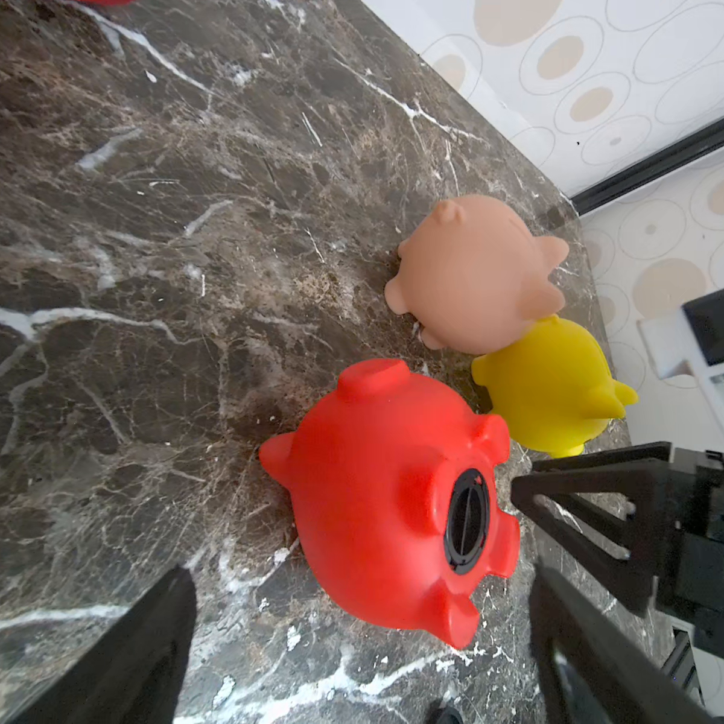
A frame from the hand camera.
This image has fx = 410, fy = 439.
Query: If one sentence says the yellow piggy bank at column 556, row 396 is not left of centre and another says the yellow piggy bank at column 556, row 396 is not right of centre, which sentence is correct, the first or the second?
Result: The first.
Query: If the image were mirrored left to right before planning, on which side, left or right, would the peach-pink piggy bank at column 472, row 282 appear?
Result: Left.
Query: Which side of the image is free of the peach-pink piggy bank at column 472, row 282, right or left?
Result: Left.
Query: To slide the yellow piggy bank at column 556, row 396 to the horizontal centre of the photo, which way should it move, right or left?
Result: Left.
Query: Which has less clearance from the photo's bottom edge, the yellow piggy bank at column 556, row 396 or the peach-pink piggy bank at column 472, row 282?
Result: The yellow piggy bank.
